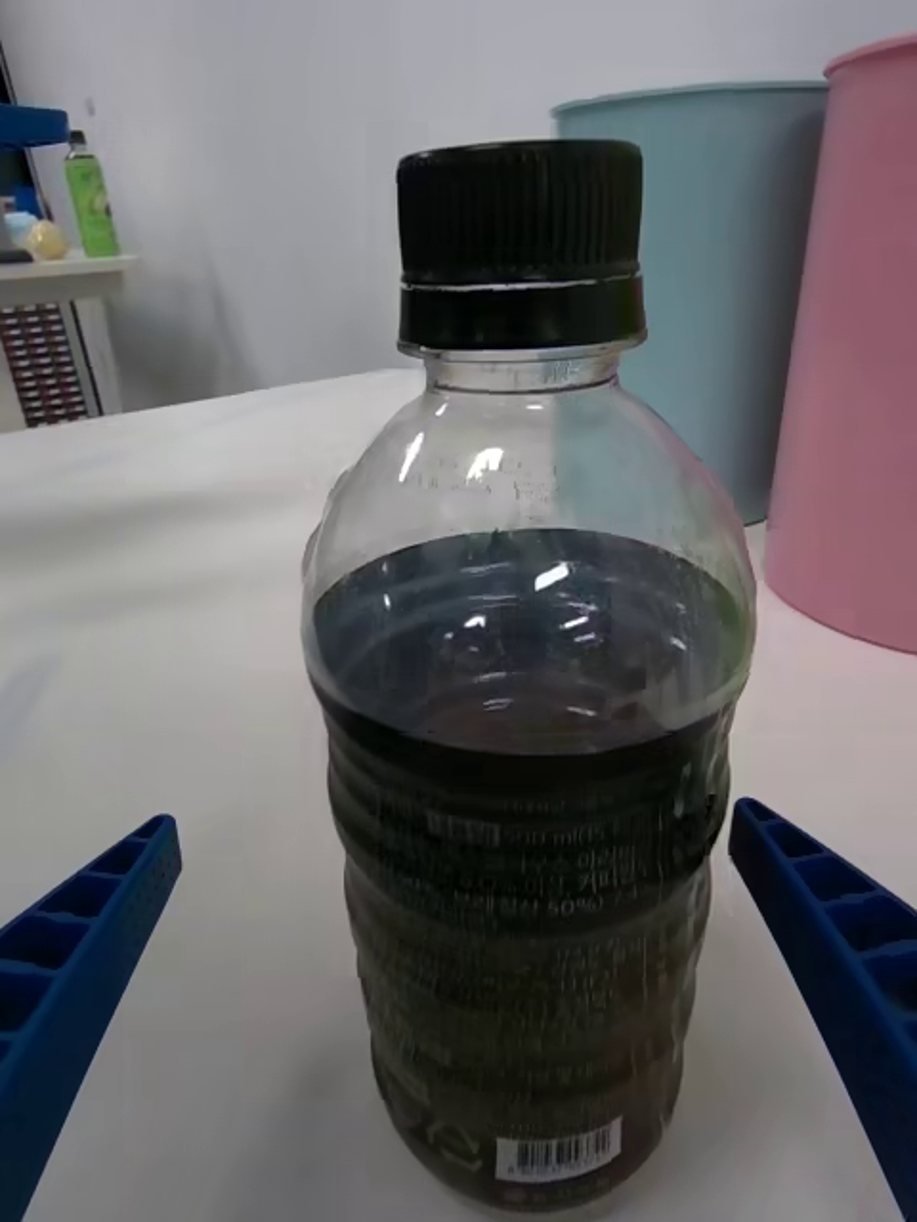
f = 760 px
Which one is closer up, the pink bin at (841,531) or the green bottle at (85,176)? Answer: the pink bin
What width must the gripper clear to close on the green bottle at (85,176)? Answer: 6.4 cm
